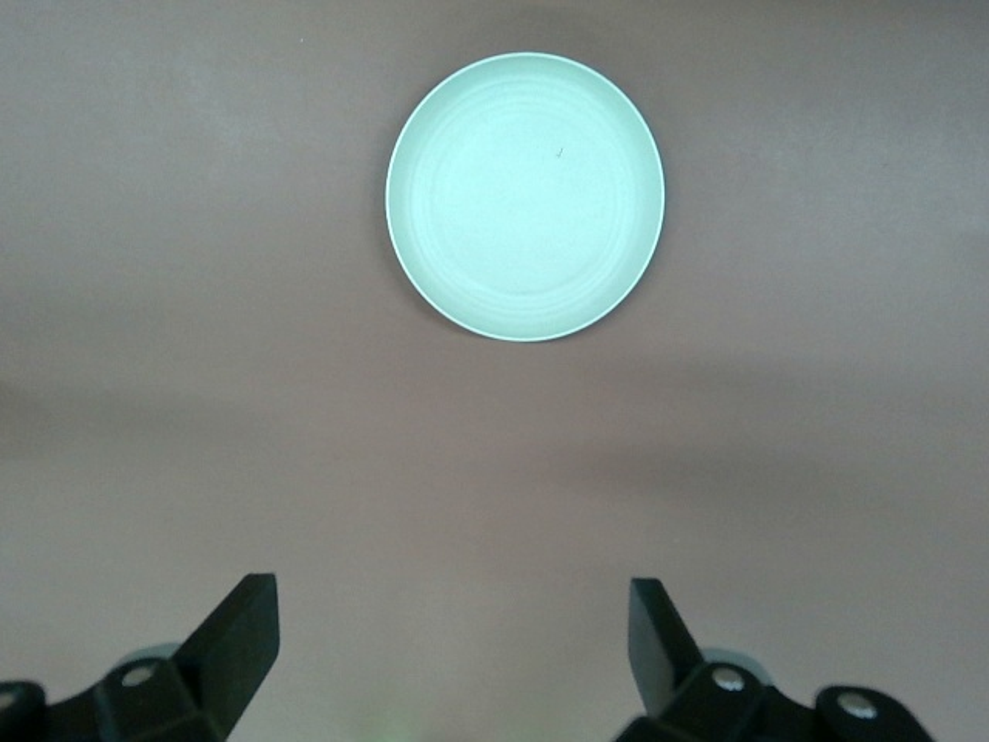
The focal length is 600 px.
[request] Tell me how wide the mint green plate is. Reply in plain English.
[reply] I'd say 22.6 cm.
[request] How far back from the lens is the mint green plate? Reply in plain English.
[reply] Around 50.2 cm.
